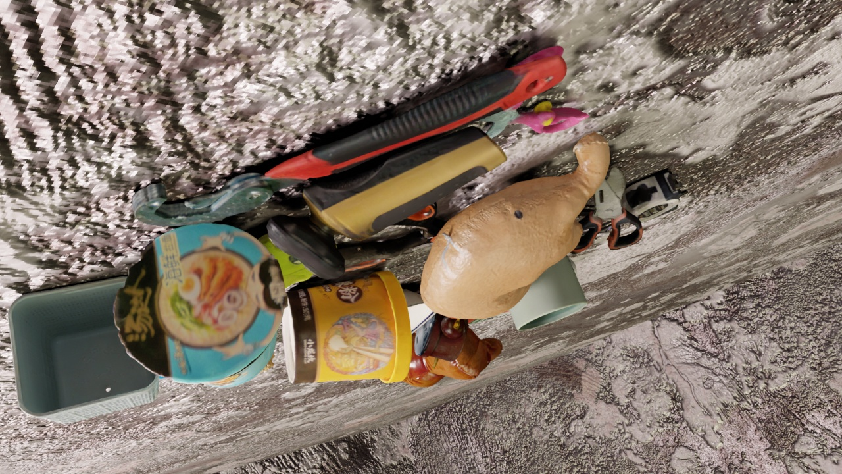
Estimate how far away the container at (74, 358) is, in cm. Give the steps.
Edge pixels: (19, 403), (158, 377)
Real span ≈ 11.4 cm
Span in the image = √((158 - 19)² + (403 - 377)²) = 141 px
Focal length ≈ 600 px
Distance from the camera = focal length × real span / span in the image = 600 × 11.4 / 141 = 48.5 cm
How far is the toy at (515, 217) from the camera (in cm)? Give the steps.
Edge pixels: (431, 309), (607, 141)
Real span ≈ 21.5 cm
Span in the image = √((607 - 431)² + (309 - 141)²) = 243 px
Distance from the camera = focal length × real span / span in the image = 600 × 21.5 / 243 = 53.1 cm
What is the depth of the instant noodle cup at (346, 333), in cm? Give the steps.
Edge pixels: (282, 327), (411, 327)
Real span ≈ 13.5 cm
Span in the image = 411 - 282 = 129 px
Distance from the camera = focal length × real span / span in the image = 600 × 13.5 / 129 = 62.8 cm
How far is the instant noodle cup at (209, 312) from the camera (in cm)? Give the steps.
Edge pixels: (114, 303), (285, 303)
Real span ≈ 12.8 cm
Span in the image = 285 - 114 = 171 px
Distance from the camera = focal length × real span / span in the image = 600 × 12.8 / 171 = 44.9 cm
